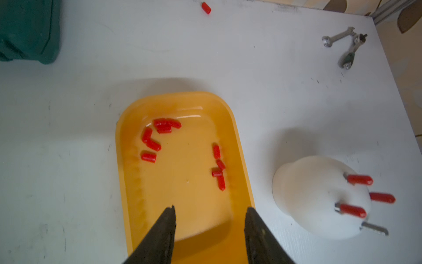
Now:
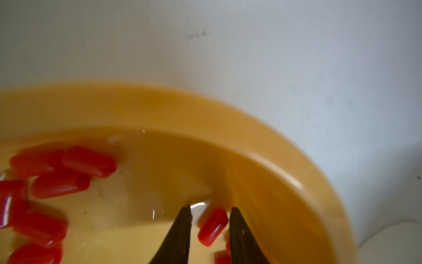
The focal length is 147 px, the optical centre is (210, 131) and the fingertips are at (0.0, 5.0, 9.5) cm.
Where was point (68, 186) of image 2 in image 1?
[167, 129]
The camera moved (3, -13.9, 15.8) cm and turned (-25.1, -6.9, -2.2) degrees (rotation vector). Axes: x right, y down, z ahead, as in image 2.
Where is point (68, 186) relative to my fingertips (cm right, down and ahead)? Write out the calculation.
In image 1: (167, 129)
Lens distortion: small
Without the rotation = (167, 129) rotated by (25.1, 6.9, 2.2) degrees = (184, 59)
Parallax in y = 59 - 186 = -127 px
Pixels from centre = 59 - 131 = -72 px
Depth = (focal length * move down - pixels from centre * move ahead) / parallax = (147 * (-13.9) - (-72) * 15.8) / (-127) = (-2043.3 - (-1137.6)) / (-127) = -905.7 / (-127) = 7.1 cm
Right of the camera: about -6.9 cm
Down from the camera: about 2.5 cm
From the fingertips = (right, down, depth) - fingertips = (-6.9, 2.5, 7.1) - (0.0, 5.0, 9.5) = (-6.9, -2.5, -2.4) cm
Is that point where the fingertips would close? no
